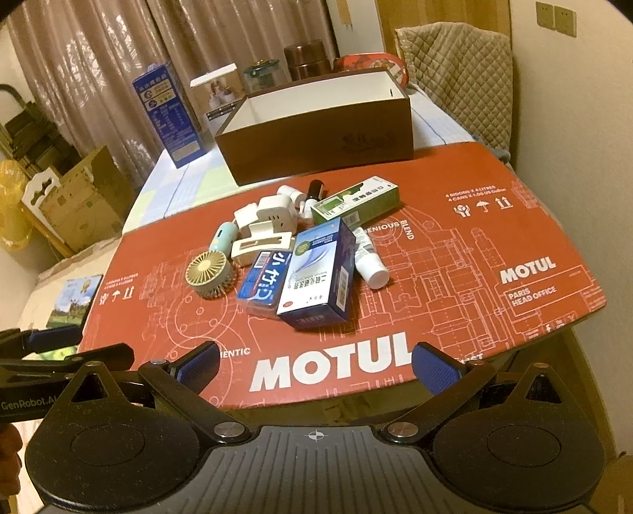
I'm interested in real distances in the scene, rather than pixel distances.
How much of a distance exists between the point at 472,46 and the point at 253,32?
3.746 ft

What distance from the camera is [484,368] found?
8.1cm

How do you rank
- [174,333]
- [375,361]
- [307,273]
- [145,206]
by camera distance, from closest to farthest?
[375,361]
[307,273]
[174,333]
[145,206]

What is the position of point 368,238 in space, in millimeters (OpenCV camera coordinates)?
(67, -46, 376)

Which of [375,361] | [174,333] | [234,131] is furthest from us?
[234,131]

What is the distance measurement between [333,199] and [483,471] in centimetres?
39.2

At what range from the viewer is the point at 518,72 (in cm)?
67.2

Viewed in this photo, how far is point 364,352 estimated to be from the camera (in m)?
0.293

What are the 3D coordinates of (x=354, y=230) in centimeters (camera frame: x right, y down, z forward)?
(5.2, -5.9, 39.4)

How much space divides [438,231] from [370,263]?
0.391 ft

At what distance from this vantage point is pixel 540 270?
290 millimetres

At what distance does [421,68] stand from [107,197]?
1.344m

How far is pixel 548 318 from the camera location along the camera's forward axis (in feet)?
0.827

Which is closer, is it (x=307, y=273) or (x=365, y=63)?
(x=307, y=273)

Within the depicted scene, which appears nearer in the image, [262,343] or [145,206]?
[262,343]

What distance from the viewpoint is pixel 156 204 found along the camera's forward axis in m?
0.607

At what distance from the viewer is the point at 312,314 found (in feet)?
0.949

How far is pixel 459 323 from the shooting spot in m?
0.285

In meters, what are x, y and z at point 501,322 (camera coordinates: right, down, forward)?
(0.198, 0.052, 0.270)

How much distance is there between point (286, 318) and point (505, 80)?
1034 mm

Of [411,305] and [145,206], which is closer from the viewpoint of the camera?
[411,305]

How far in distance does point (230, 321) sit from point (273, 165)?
0.302m

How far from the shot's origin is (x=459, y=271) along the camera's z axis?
12.72 inches
